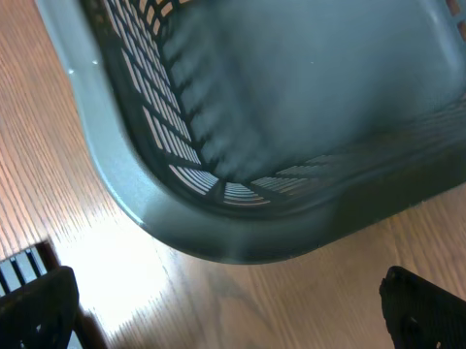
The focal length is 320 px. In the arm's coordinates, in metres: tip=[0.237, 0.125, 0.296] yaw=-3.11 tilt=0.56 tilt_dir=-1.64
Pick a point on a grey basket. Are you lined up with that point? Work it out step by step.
Grey basket: at (206, 223)
Spot straight below the gripper: (217, 262)
Gap right in the picture ≈ -0.005 m
Gap up in the picture ≈ 0.017 m
Picture right, in the arm's axes = (cos(yaw), sin(yaw)) = (cos(-3.11), sin(-3.11)) = (-1.000, -0.032)
Picture up, in the arm's axes = (-sin(yaw), cos(yaw)) = (0.032, -1.000)
Move = gap right * picture right + gap up * picture up = -0.005 * (-1.000, -0.032) + 0.017 * (0.032, -1.000) = (0.006, -0.017) m
New position = tip + move = (0.237, 0.125) + (0.006, -0.017) = (0.243, 0.108) m
Length of the move = sqrt(0.006^2 + (-0.017)^2) = 0.018 m
Lined up (within 0.02 m)? 0.018 < 0.02, so yes
